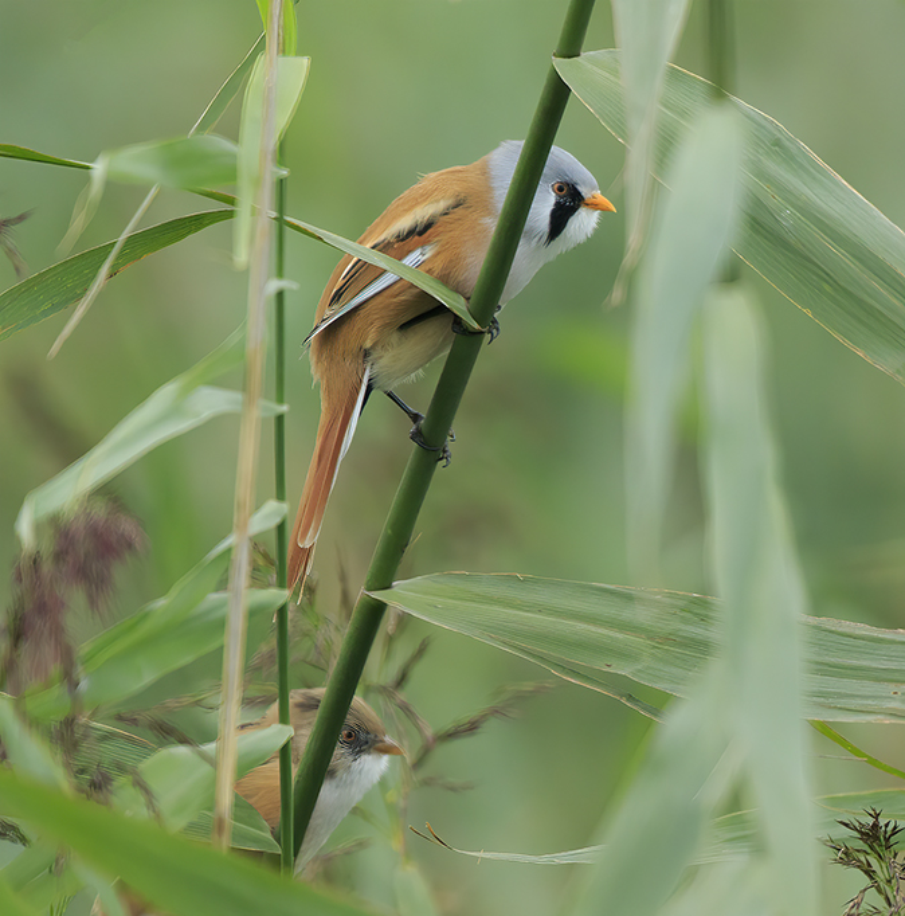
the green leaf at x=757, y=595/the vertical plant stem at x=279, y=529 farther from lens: vertical plant stem
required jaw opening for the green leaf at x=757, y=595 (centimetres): 2.0
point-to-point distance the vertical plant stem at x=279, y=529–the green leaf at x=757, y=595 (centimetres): 16.2
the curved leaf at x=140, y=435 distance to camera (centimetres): 38.1
